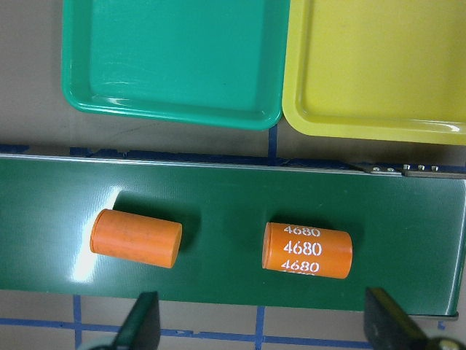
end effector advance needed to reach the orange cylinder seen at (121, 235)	16 centimeters
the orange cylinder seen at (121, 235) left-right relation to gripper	left
